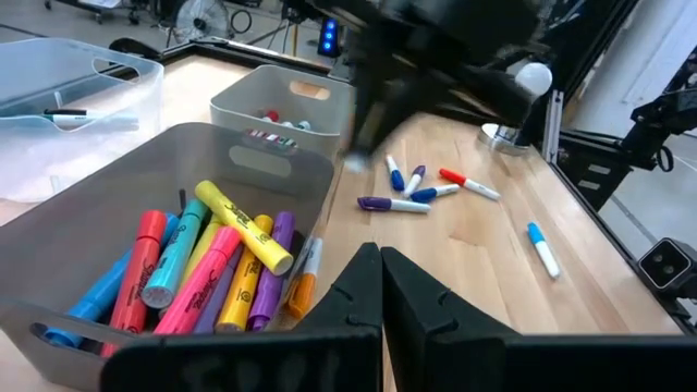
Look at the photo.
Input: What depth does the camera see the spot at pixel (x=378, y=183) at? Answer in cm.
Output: 48.8 centimeters
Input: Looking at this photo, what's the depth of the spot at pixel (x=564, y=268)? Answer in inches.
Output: 16.6 inches
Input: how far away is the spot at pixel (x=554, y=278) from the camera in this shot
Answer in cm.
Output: 39.7 centimeters
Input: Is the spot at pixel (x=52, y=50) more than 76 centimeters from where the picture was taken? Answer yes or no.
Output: no
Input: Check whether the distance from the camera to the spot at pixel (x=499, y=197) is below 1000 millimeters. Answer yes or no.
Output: yes
